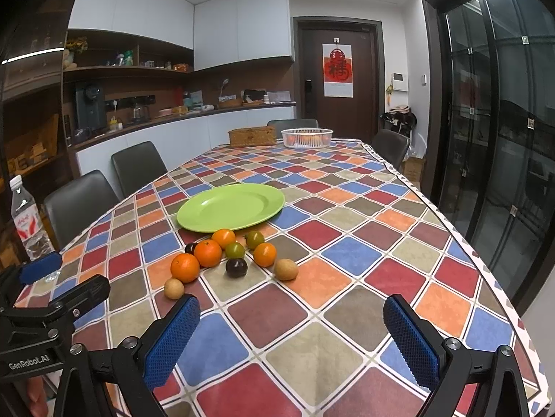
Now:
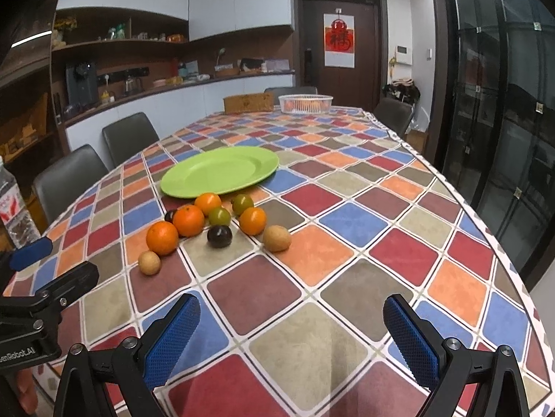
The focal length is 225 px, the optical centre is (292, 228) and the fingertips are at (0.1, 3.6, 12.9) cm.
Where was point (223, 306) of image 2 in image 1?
[242, 325]
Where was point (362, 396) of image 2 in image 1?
[359, 394]
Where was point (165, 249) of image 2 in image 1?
[188, 278]
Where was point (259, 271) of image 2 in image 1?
[272, 297]
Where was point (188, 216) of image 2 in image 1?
[208, 250]
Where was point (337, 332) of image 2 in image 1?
[338, 345]
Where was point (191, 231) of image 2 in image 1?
[211, 263]
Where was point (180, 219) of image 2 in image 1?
[200, 252]
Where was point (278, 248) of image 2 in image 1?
[287, 277]
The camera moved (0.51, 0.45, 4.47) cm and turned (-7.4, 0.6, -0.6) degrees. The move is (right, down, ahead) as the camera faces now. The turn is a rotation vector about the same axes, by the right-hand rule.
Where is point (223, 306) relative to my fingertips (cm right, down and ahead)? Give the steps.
Match in image 1: (242, 325)
Lens distortion: small
Without the rotation = (242, 325) rotated by (7.4, -0.6, 0.6) degrees = (241, 292)
Shift in x = 241 − 223 = 18 px
Pixels from centre = 241 − 292 = -51 px
Depth = (focal length × move right − pixels from centre × move ahead) ÷ shift = (225 × 0.51 − (-51) × 4.47) ÷ 18 = (114.75 − (-227.97)) ÷ 18 = 342.72 ÷ 18 = 19.0 cm
Right of the camera ≈ -6.3 cm
Down from the camera ≈ 7.2 cm
Offset = (right, down, depth) − fingertips = (-6.3, 7.2, 19.0) − (0.1, 3.6, 12.9) = (-6.4, 3.6, 6.1) cm
Between the fingers? no
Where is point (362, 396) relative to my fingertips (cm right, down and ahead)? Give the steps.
Match in image 1: (359, 394)
Lens distortion: too large to triangulate
Depth ≈ 11.8 cm
Right of the camera ≈ 4.9 cm
Down from the camera ≈ 11.6 cm
Offset = (right, down, depth) − fingertips = (4.9, 11.6, 11.8) − (0.1, 3.6, 12.9) = (4.8, 8.0, -1.1) cm
Between the fingers? no
